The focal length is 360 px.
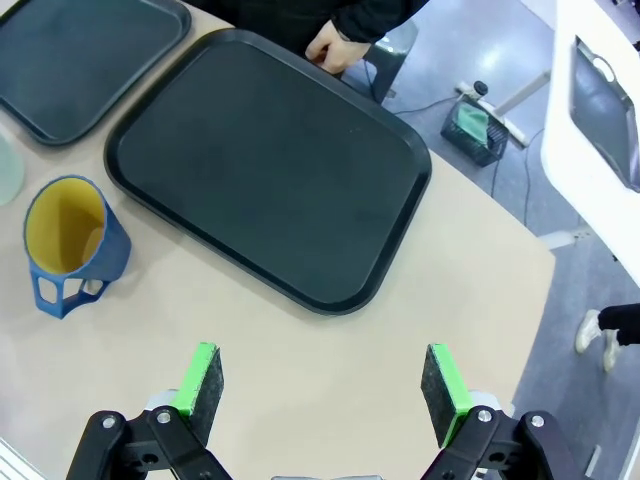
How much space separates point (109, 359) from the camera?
0.311m

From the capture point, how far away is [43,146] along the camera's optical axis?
326 mm

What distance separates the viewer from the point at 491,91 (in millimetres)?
1721

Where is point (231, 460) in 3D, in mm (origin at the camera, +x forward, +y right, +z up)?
(323, -94, -222)

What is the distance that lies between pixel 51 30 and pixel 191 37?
231 millimetres

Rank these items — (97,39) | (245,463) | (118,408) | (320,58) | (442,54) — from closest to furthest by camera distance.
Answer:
(118,408) < (245,463) < (97,39) < (320,58) < (442,54)

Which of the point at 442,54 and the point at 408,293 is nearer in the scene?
the point at 408,293

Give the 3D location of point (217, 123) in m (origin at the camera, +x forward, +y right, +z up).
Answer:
(0.387, -0.119, 0.141)

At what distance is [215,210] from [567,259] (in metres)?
1.938

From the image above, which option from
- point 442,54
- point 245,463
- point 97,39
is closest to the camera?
point 245,463

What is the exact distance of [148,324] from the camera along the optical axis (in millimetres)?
330

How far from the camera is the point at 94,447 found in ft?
0.226

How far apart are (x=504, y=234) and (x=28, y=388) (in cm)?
63.3

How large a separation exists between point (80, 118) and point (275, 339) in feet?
1.129

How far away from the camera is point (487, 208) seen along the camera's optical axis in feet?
1.538

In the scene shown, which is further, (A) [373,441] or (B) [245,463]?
(A) [373,441]

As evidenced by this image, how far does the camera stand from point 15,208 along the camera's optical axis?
30.5 centimetres

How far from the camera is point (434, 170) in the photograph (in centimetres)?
45.6

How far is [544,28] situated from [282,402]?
10.467ft

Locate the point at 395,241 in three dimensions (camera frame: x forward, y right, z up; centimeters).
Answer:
(40.6, 8.4, 0.6)

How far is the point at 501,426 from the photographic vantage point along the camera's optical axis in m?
0.085

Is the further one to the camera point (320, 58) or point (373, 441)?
point (320, 58)

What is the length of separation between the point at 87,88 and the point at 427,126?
147.2 cm
